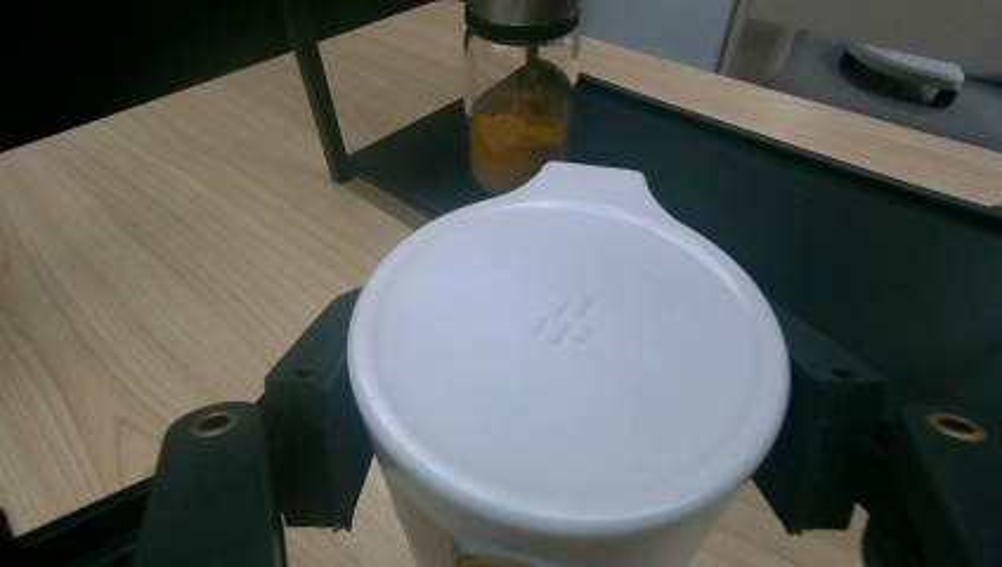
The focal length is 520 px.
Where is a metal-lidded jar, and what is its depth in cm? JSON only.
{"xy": [523, 48], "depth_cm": 24.4}
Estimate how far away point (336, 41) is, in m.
0.526
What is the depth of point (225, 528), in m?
0.050
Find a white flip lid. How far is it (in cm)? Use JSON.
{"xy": [568, 350], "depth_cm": 7.4}
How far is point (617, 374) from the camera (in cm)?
7.1
